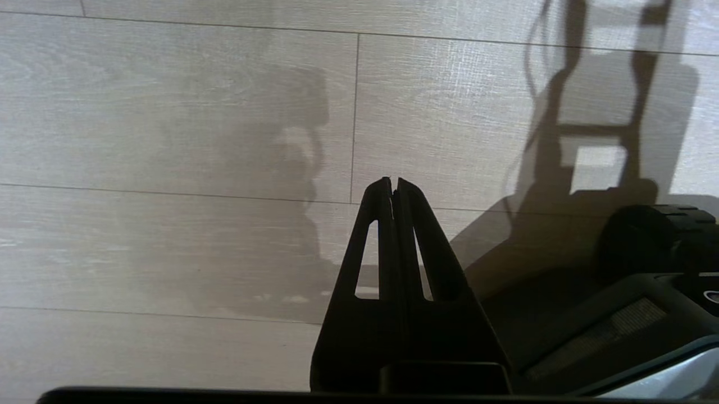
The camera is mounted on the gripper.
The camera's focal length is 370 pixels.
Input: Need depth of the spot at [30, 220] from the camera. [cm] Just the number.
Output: 47.8
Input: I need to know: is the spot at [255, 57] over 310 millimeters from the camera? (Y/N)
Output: Y.
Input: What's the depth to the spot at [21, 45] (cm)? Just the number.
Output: 39.1
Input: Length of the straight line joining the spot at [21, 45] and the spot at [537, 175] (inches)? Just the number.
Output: 23.6
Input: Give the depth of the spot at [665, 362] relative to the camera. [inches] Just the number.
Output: 9.5
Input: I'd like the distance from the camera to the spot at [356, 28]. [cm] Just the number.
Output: 38.0
